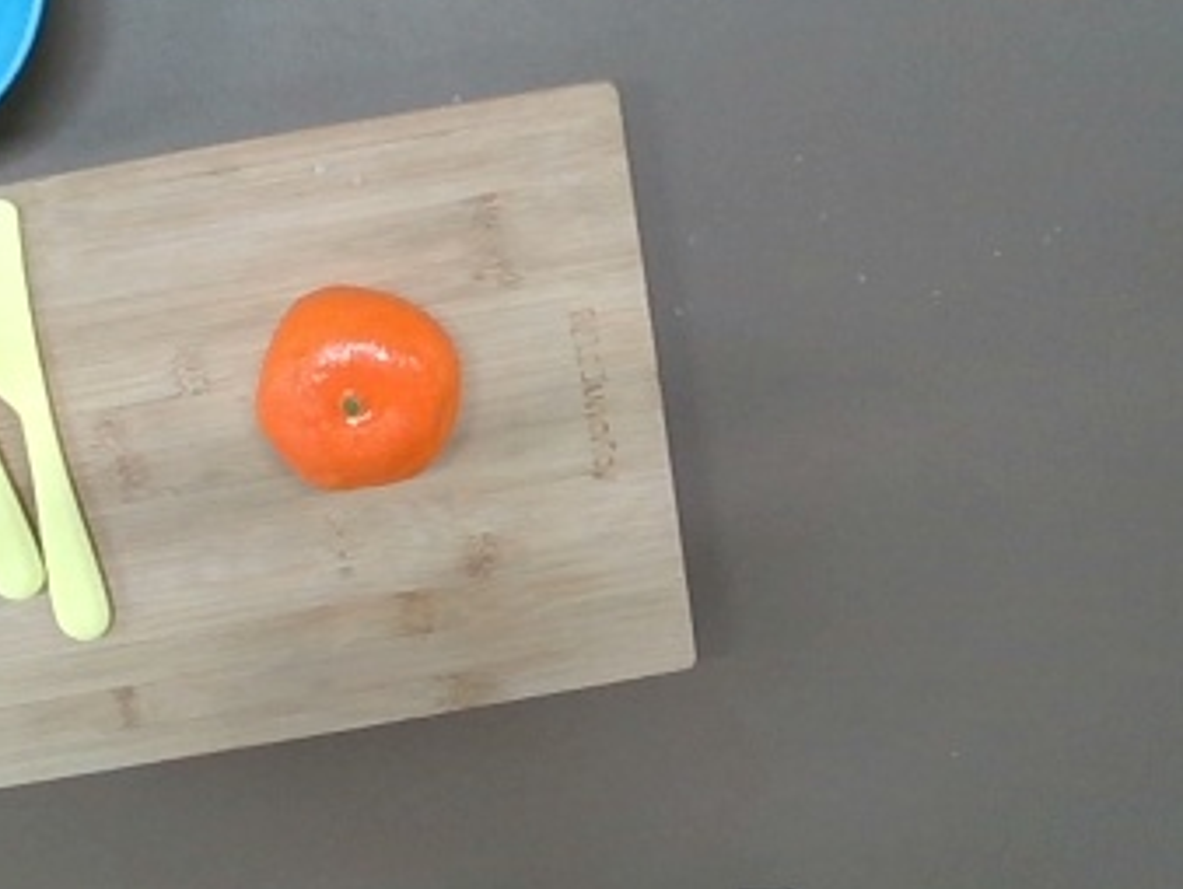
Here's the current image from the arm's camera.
Seen from the camera, the yellow knife at x=5, y=299 lies at a depth of 0.511 metres.
In this image, the depth of the orange at x=362, y=369 is roughly 0.470 metres.
The width across the orange at x=362, y=369 works out to 0.072 metres.
